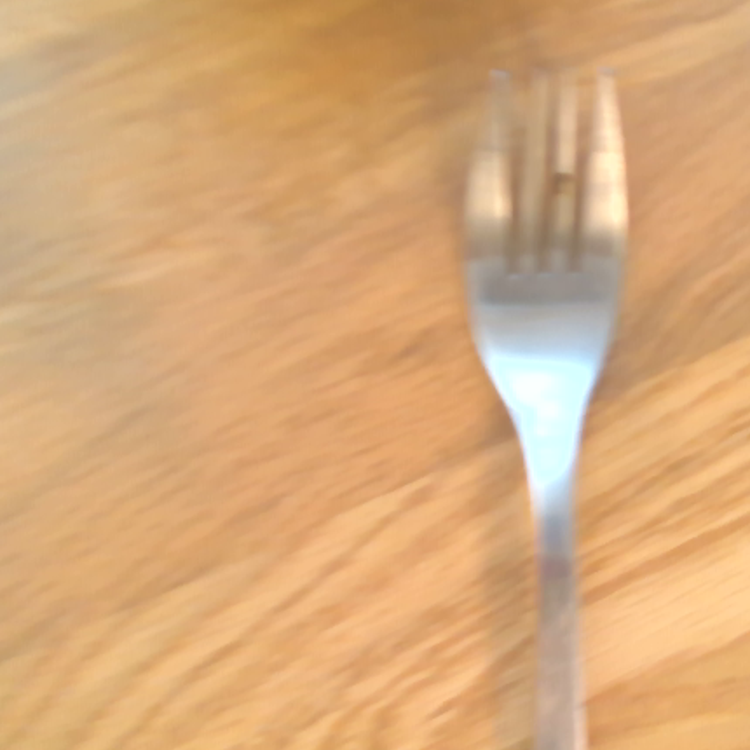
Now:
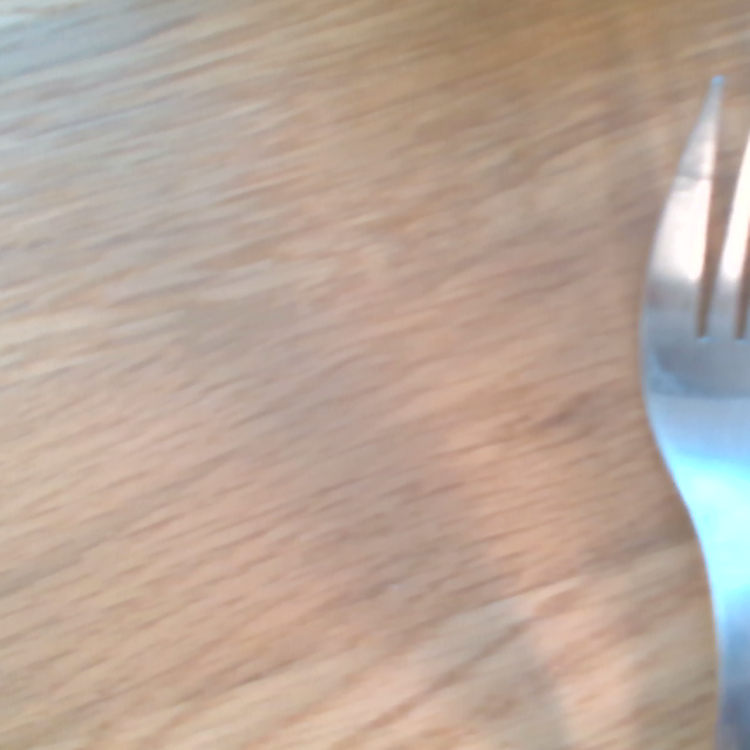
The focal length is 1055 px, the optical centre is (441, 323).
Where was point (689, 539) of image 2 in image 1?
[514, 435]
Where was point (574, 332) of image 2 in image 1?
[414, 281]
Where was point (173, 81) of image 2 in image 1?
[74, 115]
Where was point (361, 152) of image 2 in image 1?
[230, 156]
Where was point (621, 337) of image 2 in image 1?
[451, 282]
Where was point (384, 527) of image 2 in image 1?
[276, 452]
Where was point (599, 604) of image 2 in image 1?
[453, 495]
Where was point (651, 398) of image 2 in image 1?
[475, 328]
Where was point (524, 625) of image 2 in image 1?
[391, 517]
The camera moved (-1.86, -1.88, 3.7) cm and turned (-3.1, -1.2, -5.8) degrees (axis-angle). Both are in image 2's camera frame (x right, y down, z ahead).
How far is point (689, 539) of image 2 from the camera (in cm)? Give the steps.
In image 1: (514, 435)
Lens distortion: small
Without the rotation = (514, 435) rotated by (3.1, 1.2, 5.8) degrees = (527, 386)
Disparity in x = 527 - 689 = -162 px
Pixels from centre = 527 - 441 = 86 px
Depth = (focal length × move right - pixels from centre × move ahead) / disparity = (1055 × (-1.86) - 86 × 3.7) / (-162) = (-1962.3 - 318.2) / (-162) = -2280.5 / (-162) = 14.1 cm
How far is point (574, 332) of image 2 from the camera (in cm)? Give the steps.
In image 1: (414, 281)
Lens distortion: small
Without the rotation = (414, 281) rotated by (3.1, 1.2, 5.8) degrees = (443, 222)
Disparity in x = 443 - 574 = -131 px
Pixels from centre = 443 - 441 = 2 px
Depth = (focal length × move right - pixels from centre × move ahead) / disparity = (1055 × (-1.86) - 2 × 3.7) / (-131) = (-1962.3 - 7.4) / (-131) = -1969.7 / (-131) = 15.0 cm
